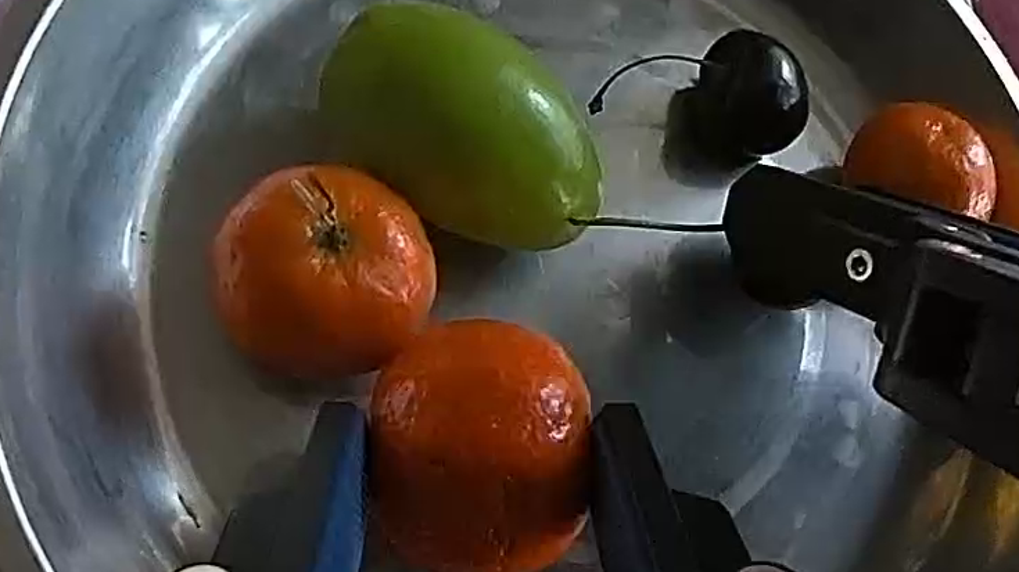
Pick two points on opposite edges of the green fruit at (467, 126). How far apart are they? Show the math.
Actual span ~ 5.5 cm
Edge pixels: (344, 31), (587, 218)
Span in the image = sqrt((587 - 344)**2 + (218 - 31)**2) = 307 px
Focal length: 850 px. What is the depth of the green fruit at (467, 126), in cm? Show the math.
Distance from the camera = focal length * actual span / span in the image = 850 * 5.5 / 307 = 15.2 cm
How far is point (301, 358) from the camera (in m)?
0.135
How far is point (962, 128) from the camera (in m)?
0.170
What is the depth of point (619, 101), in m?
0.190
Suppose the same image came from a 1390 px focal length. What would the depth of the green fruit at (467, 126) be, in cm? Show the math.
Distance from the camera = focal length * actual span / span in the image = 1390 * 5.5 / 307 = 24.9 cm
